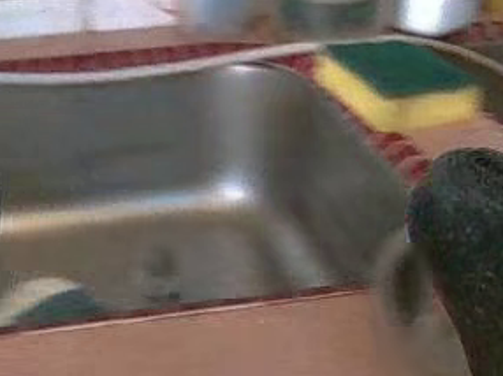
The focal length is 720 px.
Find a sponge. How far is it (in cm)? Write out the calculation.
Location: (389, 69)
Edge pixels: (324, 86), (479, 86)
Span in pixels = 479 − 324 = 155 px
Physical span ≈ 10.0 cm
Distance from the camera = focal length × physical span ÷ span in pixels = 720 × 10.0 ÷ 155 = 46.5 cm
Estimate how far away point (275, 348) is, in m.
0.273
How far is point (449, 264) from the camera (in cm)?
9.3
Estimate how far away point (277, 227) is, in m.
0.592
